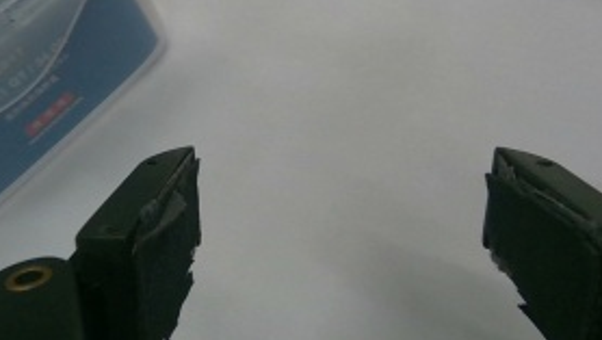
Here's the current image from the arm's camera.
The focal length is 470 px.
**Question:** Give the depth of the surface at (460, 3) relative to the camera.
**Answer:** 17.7 centimetres

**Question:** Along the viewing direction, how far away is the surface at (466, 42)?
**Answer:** 16.8 centimetres

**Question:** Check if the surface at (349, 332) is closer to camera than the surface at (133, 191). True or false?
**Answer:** false

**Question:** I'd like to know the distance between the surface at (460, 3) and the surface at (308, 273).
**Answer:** 11.7 centimetres

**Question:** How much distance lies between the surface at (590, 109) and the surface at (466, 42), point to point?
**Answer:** 4.6 centimetres

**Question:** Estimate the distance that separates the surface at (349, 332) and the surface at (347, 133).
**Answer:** 6.4 centimetres

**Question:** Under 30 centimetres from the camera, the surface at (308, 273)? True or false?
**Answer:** true

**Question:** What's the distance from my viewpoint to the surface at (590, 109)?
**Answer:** 14.9 centimetres

